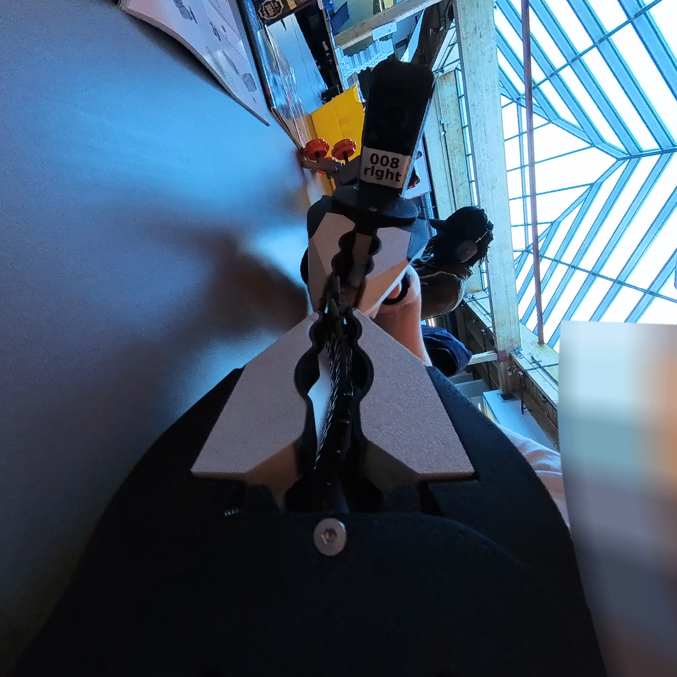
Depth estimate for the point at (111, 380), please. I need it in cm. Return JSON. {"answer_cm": 8.4}
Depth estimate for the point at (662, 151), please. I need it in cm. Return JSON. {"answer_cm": 458.7}
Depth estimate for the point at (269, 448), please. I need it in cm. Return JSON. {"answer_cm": 6.9}
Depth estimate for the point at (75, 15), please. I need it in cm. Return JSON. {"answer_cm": 10.2}
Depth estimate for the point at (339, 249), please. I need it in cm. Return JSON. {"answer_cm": 18.4}
